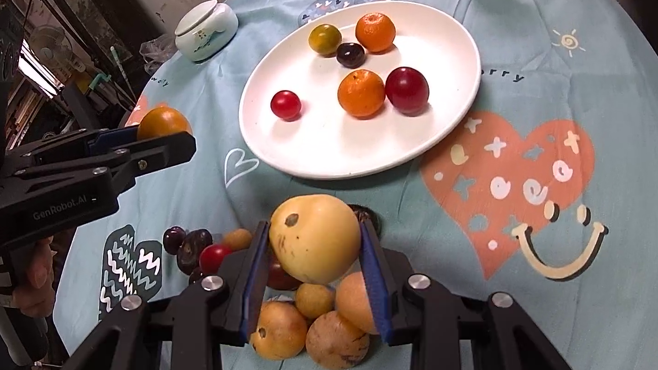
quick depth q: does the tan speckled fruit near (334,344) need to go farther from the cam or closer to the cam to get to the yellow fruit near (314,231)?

closer

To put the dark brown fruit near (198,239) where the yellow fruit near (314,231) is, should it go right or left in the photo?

right

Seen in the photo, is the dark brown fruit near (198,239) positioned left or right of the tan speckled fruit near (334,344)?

left

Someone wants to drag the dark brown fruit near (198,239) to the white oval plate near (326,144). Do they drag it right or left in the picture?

right

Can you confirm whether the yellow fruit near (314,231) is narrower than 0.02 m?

nope

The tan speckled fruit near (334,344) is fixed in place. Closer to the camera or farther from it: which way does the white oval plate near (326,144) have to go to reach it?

closer

